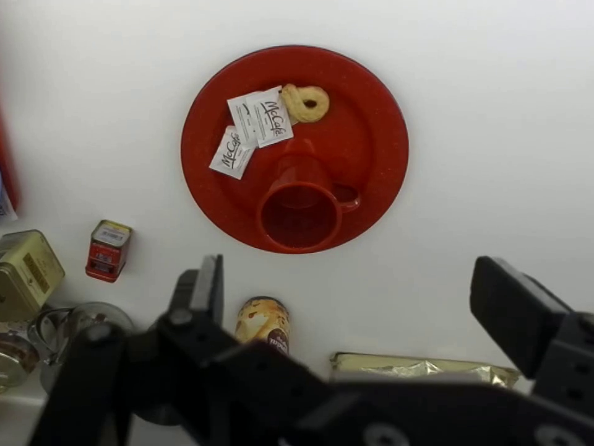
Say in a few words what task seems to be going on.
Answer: Setting up a coffee serving
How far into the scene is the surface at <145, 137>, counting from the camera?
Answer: 20.0 in
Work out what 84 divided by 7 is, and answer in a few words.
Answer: It is 12
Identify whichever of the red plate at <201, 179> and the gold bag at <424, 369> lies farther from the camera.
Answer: the gold bag
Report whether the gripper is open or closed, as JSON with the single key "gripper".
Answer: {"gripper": "open"}
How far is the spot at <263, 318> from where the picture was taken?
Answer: 22.9 in
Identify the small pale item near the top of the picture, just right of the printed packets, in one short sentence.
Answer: It is a looped, golden biscuit.
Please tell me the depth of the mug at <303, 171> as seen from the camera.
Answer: 18.9 in
